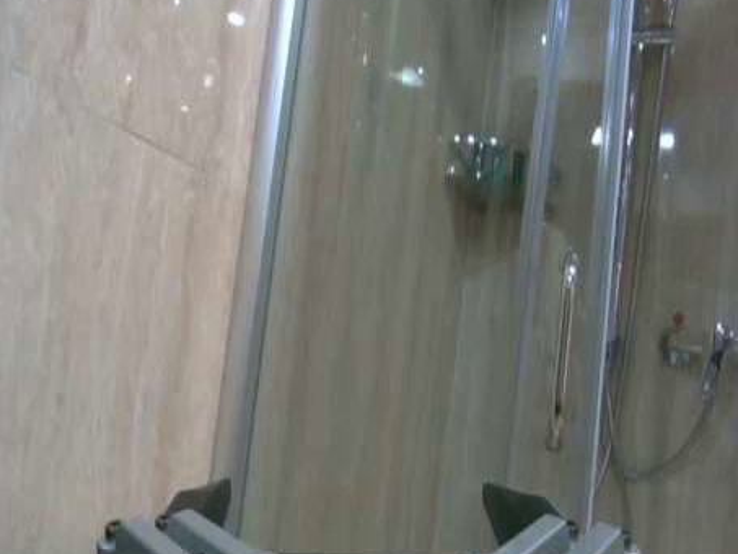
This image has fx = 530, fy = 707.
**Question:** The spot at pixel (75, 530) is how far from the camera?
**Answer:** 49.7 centimeters, roughly.

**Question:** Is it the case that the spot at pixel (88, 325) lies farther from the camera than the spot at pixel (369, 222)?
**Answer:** no

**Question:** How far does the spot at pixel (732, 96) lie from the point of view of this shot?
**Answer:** 118.5 centimeters.

